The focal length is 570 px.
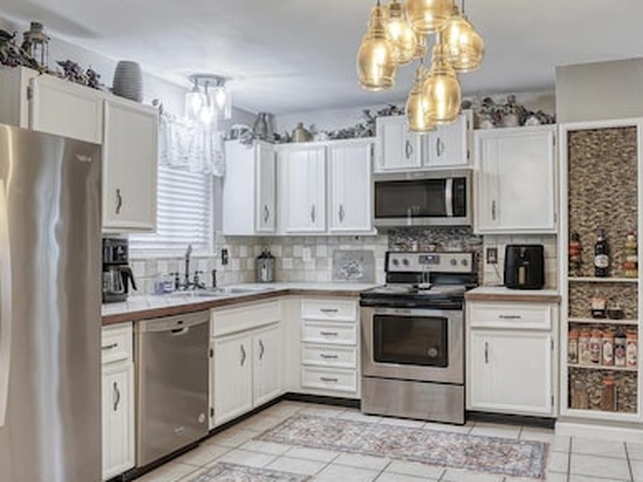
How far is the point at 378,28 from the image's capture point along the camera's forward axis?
6.50 feet

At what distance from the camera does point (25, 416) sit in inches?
89.3

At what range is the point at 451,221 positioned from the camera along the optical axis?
13.6 feet

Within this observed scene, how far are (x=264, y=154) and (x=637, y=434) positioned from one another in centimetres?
343

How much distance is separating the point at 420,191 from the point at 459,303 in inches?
37.2

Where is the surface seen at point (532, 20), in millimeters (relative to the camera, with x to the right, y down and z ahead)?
(1140, -1188, 2967)

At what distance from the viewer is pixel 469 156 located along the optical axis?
4.14 metres

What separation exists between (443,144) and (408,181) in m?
0.38

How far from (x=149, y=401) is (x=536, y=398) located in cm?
243

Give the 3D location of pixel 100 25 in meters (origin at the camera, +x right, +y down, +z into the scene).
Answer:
(-1.19, -1.17, 3.21)

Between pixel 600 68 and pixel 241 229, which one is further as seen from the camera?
pixel 241 229

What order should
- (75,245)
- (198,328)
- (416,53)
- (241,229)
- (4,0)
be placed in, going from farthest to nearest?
(241,229), (198,328), (4,0), (75,245), (416,53)

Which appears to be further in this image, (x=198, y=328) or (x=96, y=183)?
(x=198, y=328)

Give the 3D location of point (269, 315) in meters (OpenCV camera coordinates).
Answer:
(-0.38, 0.55, 4.28)

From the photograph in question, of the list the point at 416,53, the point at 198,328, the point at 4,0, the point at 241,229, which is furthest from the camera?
the point at 241,229

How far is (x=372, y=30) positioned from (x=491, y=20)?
52.5 inches

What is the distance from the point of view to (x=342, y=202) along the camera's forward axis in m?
4.67

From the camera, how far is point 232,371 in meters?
3.84

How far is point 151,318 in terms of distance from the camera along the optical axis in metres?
3.14

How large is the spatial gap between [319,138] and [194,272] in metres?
1.56

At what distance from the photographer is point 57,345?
238 centimetres

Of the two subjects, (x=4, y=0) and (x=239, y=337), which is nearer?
(x=4, y=0)

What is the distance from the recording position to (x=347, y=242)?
16.4 ft
